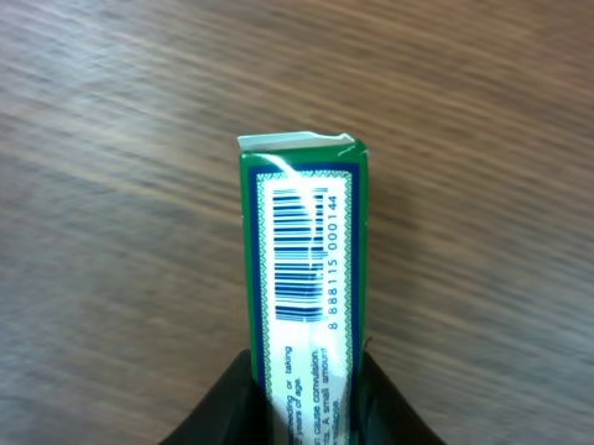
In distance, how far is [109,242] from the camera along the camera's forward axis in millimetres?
110

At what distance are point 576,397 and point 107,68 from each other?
15.7 centimetres

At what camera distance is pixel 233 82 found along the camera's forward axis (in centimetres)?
10.6

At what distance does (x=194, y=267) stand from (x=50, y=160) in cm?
4.9

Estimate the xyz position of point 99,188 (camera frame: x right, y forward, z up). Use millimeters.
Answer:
(-53, 109, 9)

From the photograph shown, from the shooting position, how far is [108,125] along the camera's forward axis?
0.11m

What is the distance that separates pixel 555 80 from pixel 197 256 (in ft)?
0.35

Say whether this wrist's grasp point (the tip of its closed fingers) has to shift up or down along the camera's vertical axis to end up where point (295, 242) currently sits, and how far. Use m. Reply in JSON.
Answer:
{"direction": "up", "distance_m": 0.031}

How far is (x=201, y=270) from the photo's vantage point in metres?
0.11

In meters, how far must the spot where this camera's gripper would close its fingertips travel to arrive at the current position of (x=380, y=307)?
0.03

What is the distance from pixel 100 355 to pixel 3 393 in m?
0.03

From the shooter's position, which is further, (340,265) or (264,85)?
(264,85)

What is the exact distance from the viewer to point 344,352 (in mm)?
73

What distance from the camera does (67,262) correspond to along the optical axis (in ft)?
0.36

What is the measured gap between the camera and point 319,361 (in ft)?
0.24

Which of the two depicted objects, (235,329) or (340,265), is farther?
(235,329)

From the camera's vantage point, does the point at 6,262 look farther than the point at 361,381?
Yes

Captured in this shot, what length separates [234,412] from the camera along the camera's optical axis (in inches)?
2.57

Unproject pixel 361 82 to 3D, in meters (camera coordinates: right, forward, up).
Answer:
(0.017, 0.105, 0.037)

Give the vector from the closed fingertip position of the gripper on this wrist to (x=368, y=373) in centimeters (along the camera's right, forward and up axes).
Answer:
(1.2, -1.8, 0.5)

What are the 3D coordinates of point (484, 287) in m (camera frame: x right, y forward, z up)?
(0.051, 0.108, -0.018)

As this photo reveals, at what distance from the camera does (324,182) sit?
0.225 feet

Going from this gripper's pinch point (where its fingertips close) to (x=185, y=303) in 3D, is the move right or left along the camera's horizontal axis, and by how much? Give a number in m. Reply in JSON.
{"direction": "left", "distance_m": 0.033}
